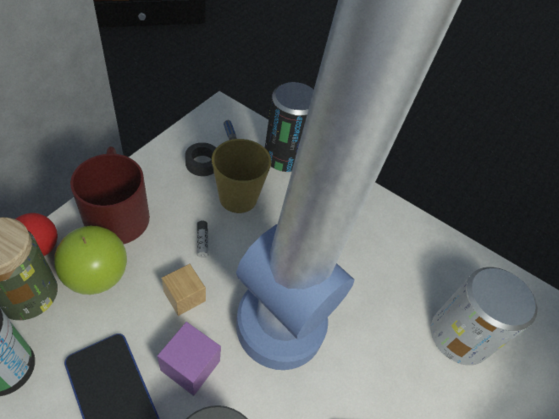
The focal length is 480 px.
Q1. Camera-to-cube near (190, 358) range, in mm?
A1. 492 mm

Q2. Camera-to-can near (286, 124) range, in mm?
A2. 649 mm

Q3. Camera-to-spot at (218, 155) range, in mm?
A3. 639 mm

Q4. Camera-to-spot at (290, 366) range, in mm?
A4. 534 mm

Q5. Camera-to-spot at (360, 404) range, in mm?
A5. 534 mm

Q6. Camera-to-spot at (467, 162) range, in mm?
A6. 1712 mm

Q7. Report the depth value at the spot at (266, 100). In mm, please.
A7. 1784 mm

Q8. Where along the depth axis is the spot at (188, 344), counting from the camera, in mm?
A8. 501 mm

